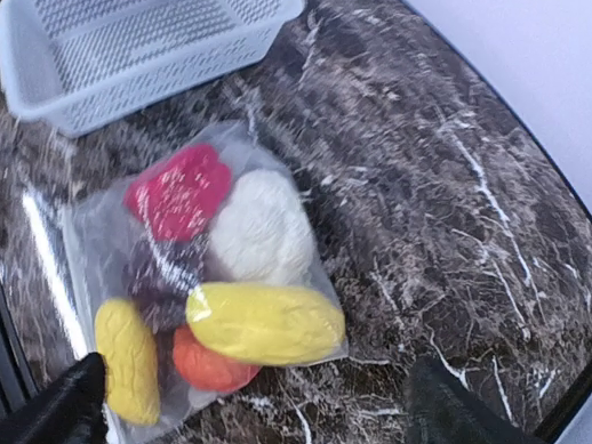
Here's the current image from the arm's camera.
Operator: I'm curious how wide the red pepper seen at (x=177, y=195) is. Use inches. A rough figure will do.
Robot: 3 inches
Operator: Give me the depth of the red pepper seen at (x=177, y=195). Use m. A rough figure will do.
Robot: 0.33 metres
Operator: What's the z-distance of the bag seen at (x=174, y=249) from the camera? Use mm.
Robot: 331 millimetres
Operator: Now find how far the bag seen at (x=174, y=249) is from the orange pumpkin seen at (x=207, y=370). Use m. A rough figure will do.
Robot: 0.11 metres
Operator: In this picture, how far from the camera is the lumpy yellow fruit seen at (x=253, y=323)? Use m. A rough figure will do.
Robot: 0.26 metres
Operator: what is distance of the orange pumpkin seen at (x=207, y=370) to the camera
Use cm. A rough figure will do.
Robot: 28 centimetres
